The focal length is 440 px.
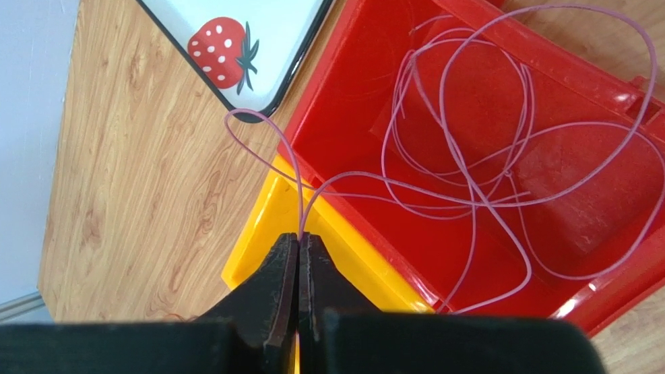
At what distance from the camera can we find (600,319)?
0.206 meters

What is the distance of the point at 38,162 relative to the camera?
684 millimetres

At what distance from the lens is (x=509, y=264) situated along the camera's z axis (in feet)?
0.834

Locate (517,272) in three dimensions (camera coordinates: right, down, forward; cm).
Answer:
(10.3, 4.8, 25.0)

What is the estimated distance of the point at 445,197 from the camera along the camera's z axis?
0.874 ft

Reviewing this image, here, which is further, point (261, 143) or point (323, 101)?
point (261, 143)

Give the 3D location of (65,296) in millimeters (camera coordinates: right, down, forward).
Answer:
(-542, 223, 831)

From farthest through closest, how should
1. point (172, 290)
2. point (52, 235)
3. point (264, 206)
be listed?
point (52, 235) → point (172, 290) → point (264, 206)

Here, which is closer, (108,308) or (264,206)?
(264,206)

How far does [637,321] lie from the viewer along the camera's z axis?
0.230m

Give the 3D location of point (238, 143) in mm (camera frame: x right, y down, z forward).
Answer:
(-87, -40, 394)

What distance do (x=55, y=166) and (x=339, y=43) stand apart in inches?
27.22

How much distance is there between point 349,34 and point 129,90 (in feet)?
1.263

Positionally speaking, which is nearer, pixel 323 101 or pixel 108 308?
pixel 323 101

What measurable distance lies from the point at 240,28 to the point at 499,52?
21.2cm

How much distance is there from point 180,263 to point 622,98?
18.50 inches

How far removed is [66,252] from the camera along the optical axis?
766 mm

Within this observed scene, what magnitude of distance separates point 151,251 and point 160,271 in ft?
0.097

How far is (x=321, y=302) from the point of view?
85 millimetres

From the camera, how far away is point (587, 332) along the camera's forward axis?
0.209 metres

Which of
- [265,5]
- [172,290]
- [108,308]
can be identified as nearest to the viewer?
[265,5]

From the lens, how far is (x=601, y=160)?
222 mm

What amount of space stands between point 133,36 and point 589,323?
19.21 inches
